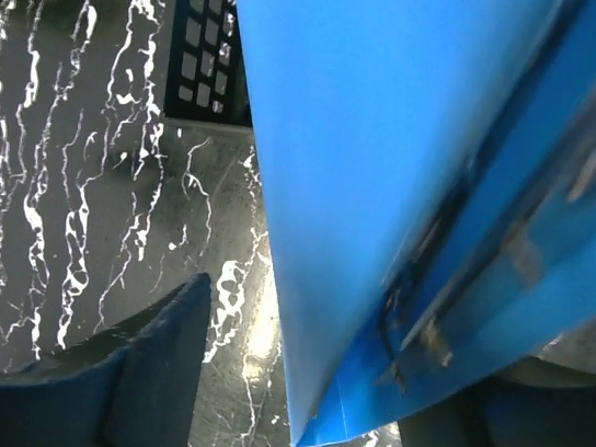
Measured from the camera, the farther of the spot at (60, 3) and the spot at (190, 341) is the spot at (60, 3).
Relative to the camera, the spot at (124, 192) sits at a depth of 37 centimetres.
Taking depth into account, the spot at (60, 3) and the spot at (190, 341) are 39 centimetres apart.
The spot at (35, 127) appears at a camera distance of 40 centimetres.
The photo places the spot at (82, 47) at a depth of 38 centimetres.
